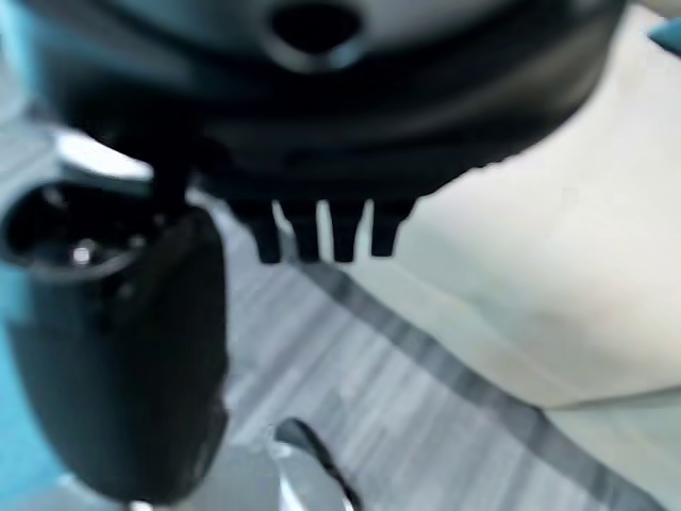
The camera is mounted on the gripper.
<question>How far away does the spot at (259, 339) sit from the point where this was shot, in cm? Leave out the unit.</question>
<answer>59.8</answer>
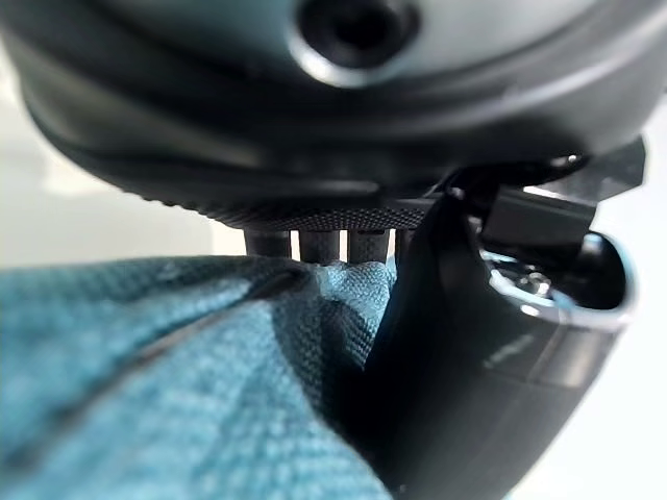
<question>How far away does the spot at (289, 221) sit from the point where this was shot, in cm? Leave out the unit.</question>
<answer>8.9</answer>
